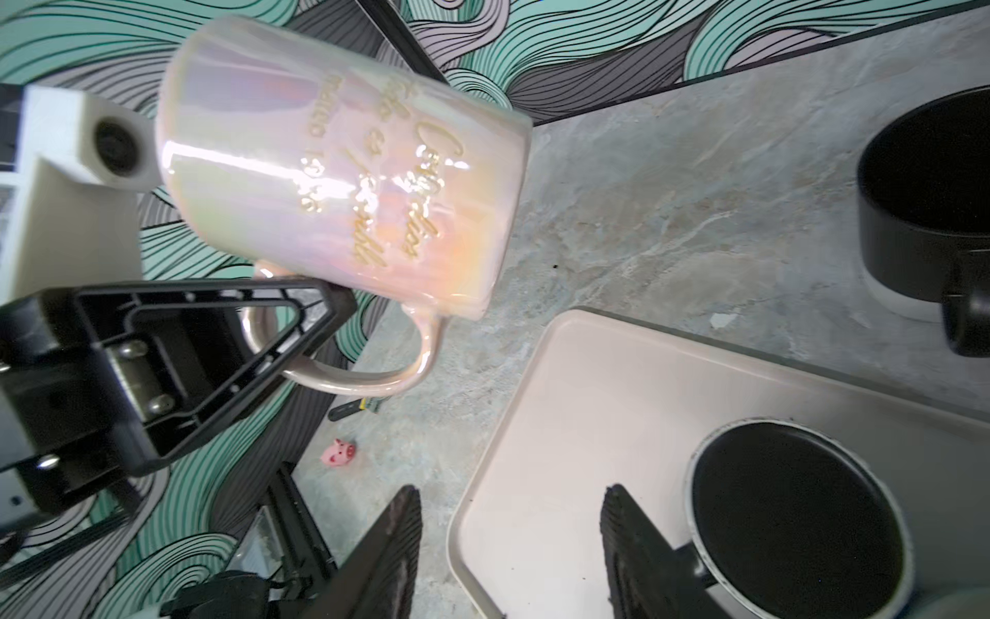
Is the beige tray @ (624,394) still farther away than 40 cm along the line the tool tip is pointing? No.
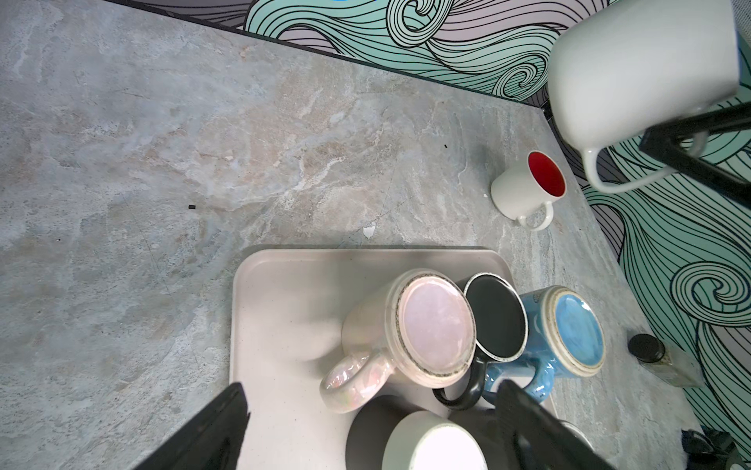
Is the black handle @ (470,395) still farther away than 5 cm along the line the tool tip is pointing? Yes.
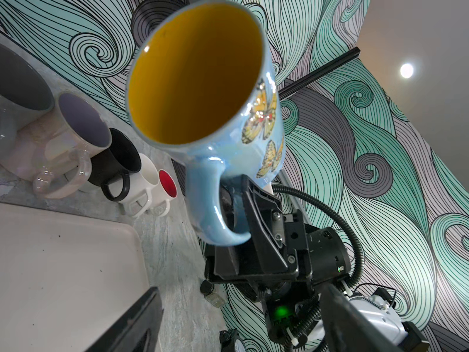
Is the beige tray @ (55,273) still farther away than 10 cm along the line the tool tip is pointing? Yes.
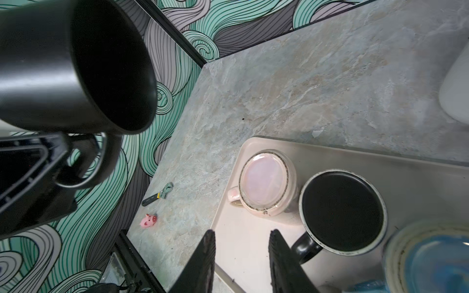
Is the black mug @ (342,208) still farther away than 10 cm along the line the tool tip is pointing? No.
